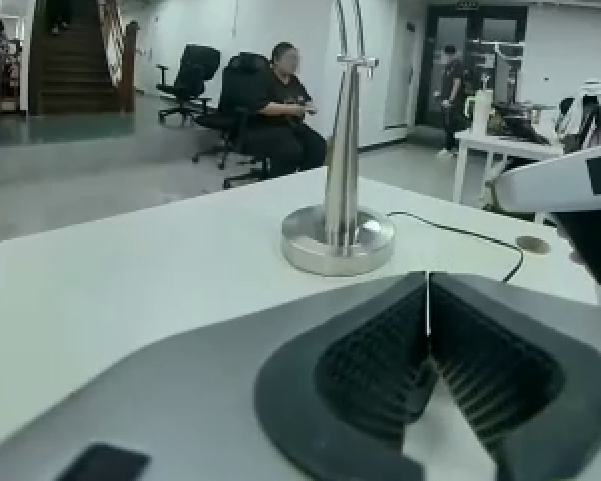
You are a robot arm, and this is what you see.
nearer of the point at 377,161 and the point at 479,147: The point at 479,147
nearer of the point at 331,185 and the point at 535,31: The point at 331,185
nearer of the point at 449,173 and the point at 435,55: The point at 449,173
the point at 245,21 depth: 12.0 feet
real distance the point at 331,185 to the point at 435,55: 16.7 feet
